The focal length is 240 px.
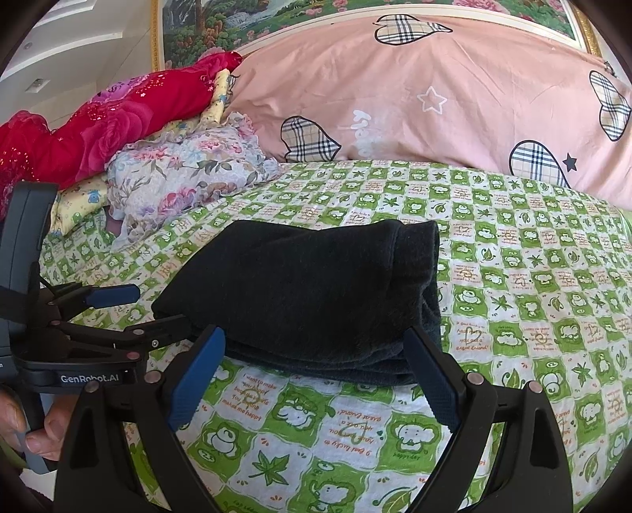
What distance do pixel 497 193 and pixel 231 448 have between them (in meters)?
0.514

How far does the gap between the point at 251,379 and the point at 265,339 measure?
0.051m

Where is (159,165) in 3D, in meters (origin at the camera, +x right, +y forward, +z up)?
(-0.354, 0.447, 0.219)

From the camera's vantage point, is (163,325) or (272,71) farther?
(272,71)

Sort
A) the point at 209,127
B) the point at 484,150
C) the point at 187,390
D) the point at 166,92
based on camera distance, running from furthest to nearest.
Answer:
1. the point at 209,127
2. the point at 166,92
3. the point at 484,150
4. the point at 187,390

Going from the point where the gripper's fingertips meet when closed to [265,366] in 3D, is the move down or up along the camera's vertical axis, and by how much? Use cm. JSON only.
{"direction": "down", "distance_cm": 5.0}

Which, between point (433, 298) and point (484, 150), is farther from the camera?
point (484, 150)

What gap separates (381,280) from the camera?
6.48 inches

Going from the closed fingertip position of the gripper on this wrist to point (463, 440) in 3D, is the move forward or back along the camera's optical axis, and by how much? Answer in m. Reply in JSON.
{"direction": "back", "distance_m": 0.087}

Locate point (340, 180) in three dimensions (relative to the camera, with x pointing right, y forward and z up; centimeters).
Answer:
(5.4, 46.1, 15.7)

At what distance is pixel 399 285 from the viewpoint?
153 millimetres

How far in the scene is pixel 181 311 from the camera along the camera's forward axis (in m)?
0.174

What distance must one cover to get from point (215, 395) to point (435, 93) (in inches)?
22.99

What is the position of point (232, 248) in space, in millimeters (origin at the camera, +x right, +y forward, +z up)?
(-81, 236, 12)

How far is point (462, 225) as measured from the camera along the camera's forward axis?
1.022ft

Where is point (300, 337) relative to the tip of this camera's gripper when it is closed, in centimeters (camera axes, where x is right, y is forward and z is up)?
(-0.9, 2.1, -1.3)

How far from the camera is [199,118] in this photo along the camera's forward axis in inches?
24.04

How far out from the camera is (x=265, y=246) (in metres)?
0.221

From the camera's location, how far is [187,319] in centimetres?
15.7

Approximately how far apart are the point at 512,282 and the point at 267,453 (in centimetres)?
30.3

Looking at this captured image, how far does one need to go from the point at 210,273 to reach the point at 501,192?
0.479m

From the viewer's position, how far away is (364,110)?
17.37 inches

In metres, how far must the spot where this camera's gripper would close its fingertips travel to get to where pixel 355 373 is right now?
0.060

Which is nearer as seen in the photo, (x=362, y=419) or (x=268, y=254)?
(x=362, y=419)

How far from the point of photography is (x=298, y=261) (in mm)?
193

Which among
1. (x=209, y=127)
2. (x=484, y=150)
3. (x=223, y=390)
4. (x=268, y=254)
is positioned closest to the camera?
(x=223, y=390)

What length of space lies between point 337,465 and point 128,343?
0.470 feet
